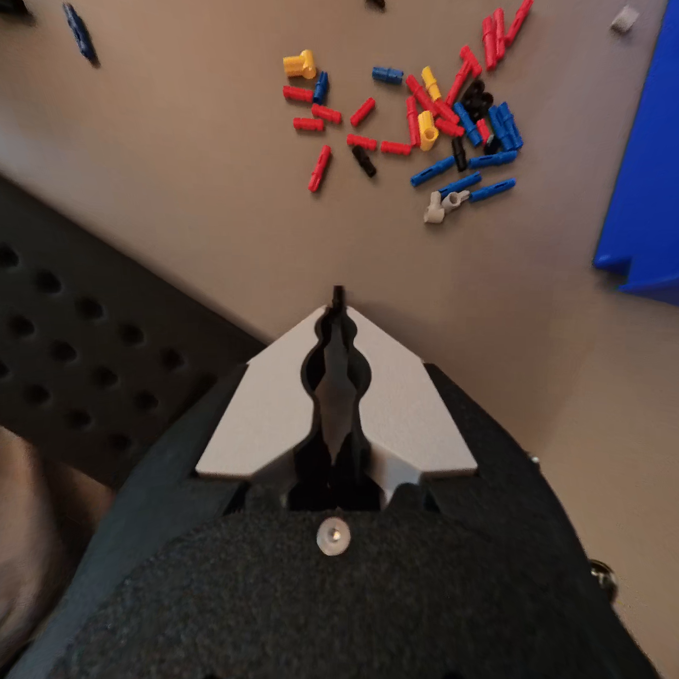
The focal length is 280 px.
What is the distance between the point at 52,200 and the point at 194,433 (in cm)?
16.7

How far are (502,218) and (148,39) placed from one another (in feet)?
0.677

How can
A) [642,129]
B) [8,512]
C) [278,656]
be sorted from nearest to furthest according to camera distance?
[278,656], [642,129], [8,512]

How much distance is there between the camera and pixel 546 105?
15.2cm

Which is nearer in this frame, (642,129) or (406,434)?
(406,434)

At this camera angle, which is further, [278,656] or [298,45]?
[298,45]

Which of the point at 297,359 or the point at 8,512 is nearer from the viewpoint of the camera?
the point at 297,359

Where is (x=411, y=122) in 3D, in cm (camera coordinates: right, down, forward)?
(3.7, -11.2, 14.7)

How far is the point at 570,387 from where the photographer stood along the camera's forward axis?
0.522 feet

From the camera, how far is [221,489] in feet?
0.198

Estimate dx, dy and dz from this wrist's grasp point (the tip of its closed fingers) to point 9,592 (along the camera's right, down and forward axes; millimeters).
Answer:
(-190, 161, 12)

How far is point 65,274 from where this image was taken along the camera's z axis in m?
0.131

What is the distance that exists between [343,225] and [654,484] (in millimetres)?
228

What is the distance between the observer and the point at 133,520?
5.5cm

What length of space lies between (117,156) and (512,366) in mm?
239

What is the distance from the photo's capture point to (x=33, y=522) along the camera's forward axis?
0.171 meters

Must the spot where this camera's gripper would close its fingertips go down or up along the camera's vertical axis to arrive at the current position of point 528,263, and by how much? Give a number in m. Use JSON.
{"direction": "up", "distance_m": 0.027}

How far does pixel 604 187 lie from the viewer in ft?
0.507

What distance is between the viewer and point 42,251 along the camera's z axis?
131mm

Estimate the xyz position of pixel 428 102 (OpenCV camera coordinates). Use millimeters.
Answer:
(46, -122, 146)

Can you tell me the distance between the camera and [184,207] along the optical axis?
150 mm

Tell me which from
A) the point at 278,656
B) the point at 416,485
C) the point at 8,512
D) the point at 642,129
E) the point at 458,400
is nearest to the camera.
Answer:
the point at 278,656

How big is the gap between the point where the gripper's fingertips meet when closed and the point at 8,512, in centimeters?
22.5

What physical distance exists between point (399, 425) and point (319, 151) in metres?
0.147

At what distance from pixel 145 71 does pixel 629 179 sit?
25.3 cm

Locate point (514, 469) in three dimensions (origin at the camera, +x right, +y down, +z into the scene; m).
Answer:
(0.039, 0.029, 0.064)

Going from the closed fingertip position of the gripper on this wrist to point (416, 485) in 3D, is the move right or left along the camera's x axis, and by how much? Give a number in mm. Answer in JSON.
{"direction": "right", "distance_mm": 17}
